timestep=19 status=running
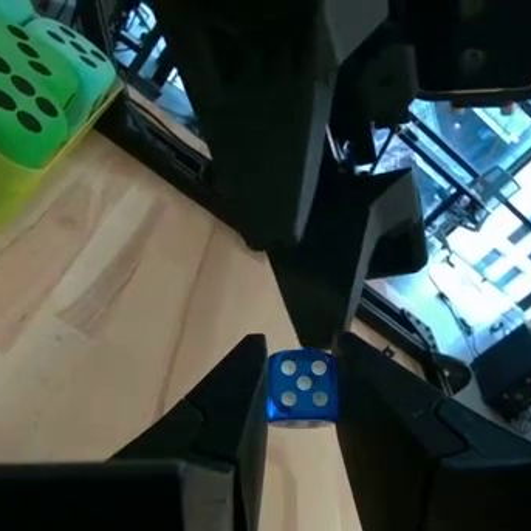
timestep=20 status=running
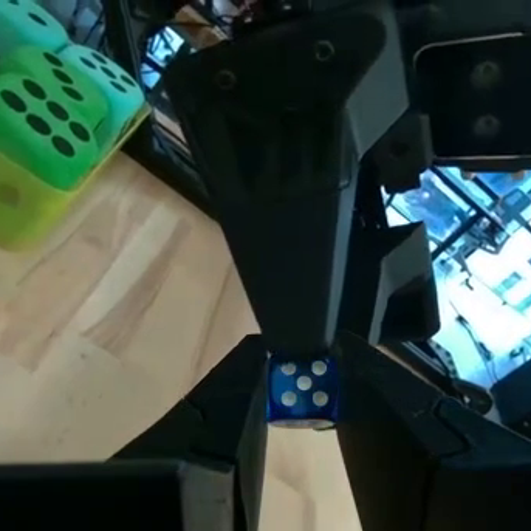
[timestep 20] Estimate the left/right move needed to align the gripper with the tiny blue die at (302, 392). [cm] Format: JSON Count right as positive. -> {"right_cm": -0.2}
